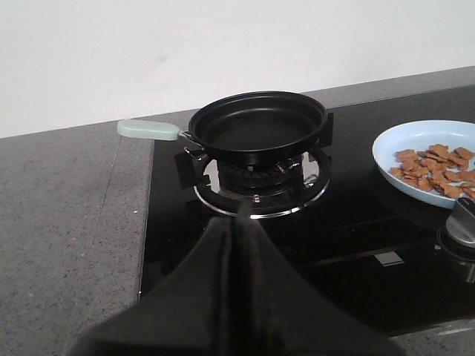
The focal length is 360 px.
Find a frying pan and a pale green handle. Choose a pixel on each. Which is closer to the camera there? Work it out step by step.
Frying pan: pixel (257, 129), depth ≈ 47.6 cm
Pale green handle: pixel (137, 129), depth ≈ 37.7 cm
Compare the depths: 37.7 < 47.6
Closer to the camera: pale green handle
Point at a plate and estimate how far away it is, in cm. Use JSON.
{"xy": [416, 135], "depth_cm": 51.1}
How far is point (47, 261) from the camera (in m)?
0.394
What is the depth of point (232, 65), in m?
0.681
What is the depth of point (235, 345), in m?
0.081
